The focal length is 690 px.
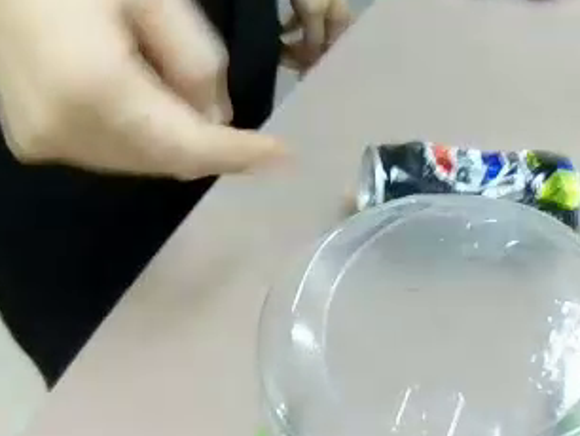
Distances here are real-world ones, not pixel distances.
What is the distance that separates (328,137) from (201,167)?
0.169m

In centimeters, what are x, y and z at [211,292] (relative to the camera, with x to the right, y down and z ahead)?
(-3.8, 3.5, 32.7)

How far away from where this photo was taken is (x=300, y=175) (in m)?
0.385

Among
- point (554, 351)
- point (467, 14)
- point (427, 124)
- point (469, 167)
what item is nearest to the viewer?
point (554, 351)

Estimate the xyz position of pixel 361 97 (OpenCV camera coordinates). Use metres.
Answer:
(0.045, -0.078, 0.441)

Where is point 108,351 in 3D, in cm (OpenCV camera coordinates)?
(-8.3, 5.9, 30.0)

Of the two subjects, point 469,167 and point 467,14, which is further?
point 467,14

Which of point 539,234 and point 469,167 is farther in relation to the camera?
point 469,167

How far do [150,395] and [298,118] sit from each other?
0.201 meters

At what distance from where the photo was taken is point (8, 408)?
116.7cm

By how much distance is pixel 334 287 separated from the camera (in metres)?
0.113

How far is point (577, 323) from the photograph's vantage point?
0.102m

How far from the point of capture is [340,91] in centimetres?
44.4

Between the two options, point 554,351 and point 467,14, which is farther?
point 467,14

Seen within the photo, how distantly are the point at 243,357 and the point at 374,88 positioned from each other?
221mm

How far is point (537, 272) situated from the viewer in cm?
10.9

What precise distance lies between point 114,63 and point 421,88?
0.272 meters

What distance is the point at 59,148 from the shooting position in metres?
0.241

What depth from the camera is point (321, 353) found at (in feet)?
0.345

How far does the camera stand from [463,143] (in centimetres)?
41.7

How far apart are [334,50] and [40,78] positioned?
0.288 m

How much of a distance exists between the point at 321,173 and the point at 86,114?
18.2 centimetres

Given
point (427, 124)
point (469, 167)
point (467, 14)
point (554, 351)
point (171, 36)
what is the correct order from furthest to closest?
point (467, 14)
point (427, 124)
point (469, 167)
point (171, 36)
point (554, 351)
